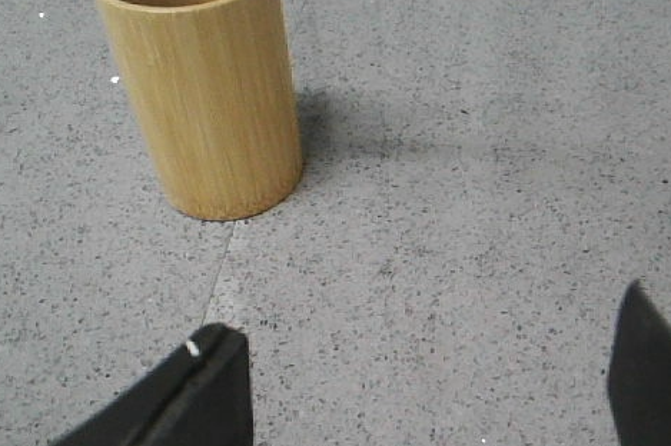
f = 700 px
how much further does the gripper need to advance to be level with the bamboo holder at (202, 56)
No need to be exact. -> about 21 cm
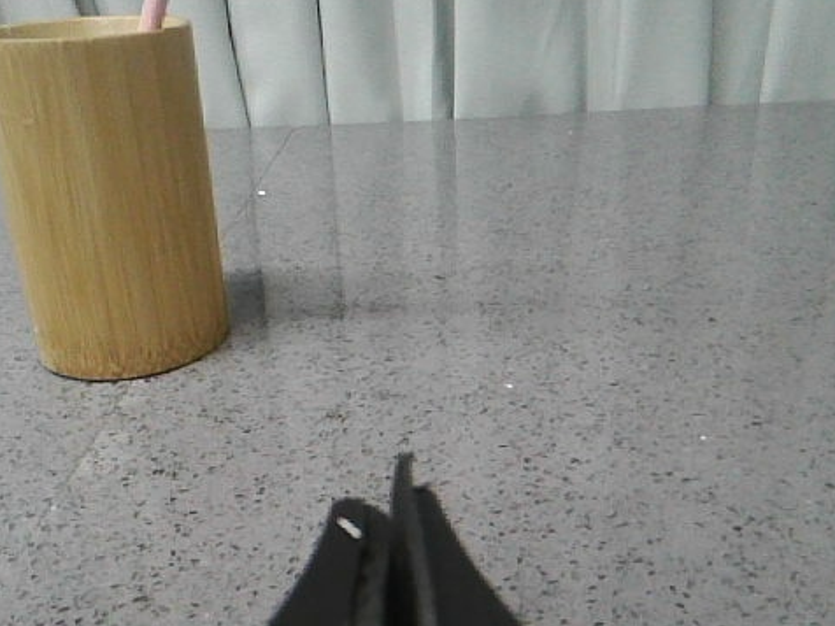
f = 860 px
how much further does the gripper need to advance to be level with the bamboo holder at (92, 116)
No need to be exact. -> about 21 cm
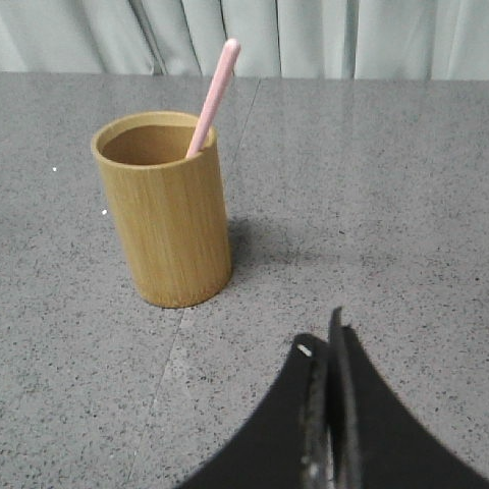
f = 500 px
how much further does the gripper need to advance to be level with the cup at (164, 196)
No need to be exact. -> about 22 cm
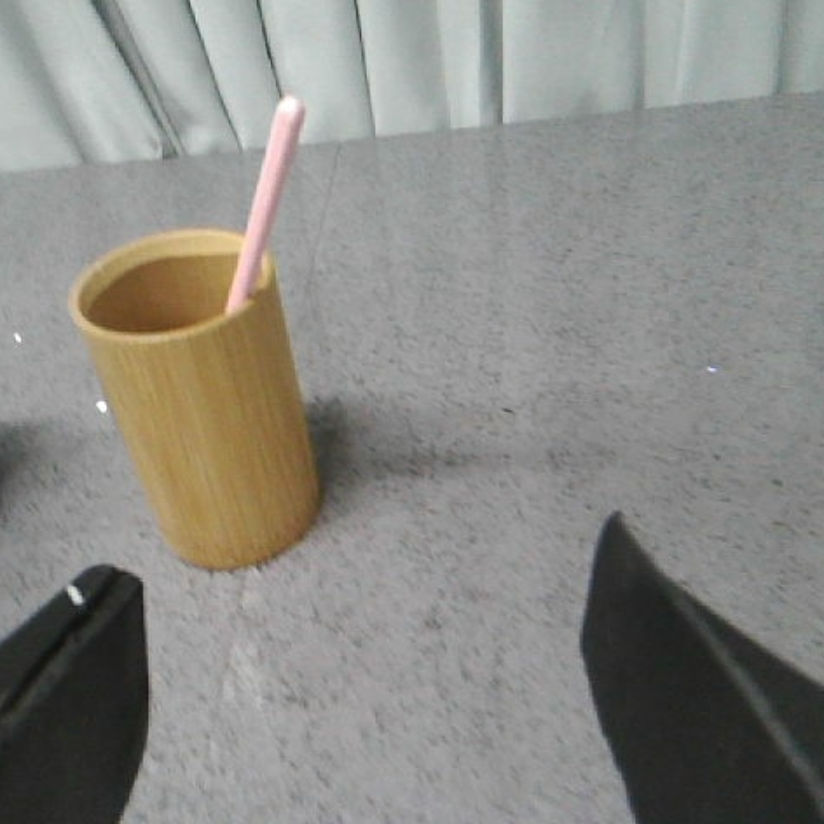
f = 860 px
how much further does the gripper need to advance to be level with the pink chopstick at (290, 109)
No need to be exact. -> about 17 cm
